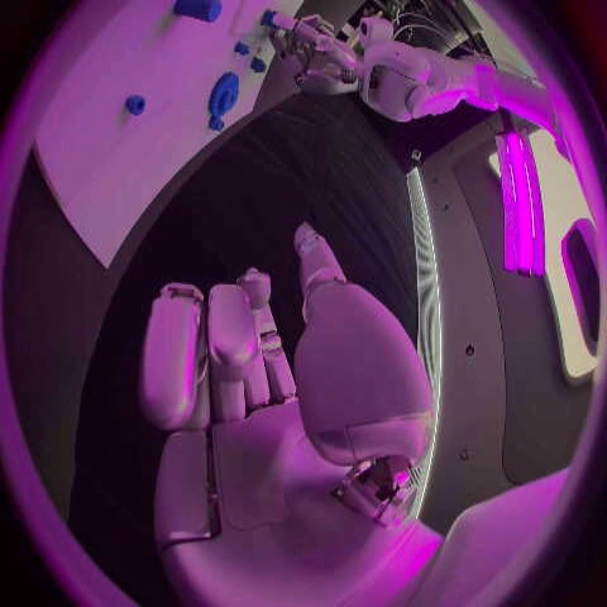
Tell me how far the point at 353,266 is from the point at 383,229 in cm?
58.0

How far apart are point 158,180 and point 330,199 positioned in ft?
3.15

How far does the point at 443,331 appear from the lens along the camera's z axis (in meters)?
1.20

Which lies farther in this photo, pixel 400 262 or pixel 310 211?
pixel 400 262

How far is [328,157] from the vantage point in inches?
40.65

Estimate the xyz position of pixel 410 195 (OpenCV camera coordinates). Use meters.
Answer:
(1.609, -1.247, 1.945)

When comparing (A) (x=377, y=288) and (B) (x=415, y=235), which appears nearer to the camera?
(A) (x=377, y=288)

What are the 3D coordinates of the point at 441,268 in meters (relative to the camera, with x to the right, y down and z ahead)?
(1.489, -0.288, 1.377)

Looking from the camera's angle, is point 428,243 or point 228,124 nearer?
point 228,124

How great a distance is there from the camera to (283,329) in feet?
2.18

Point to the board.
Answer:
[114, 77]

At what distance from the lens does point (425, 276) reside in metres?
1.42

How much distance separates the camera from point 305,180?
87.2 cm

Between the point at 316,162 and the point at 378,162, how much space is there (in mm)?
1139

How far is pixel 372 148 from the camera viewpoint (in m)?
1.56

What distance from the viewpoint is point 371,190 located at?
4.200 ft

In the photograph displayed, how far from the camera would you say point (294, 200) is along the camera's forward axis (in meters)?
0.80

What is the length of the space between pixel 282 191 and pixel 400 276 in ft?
3.57
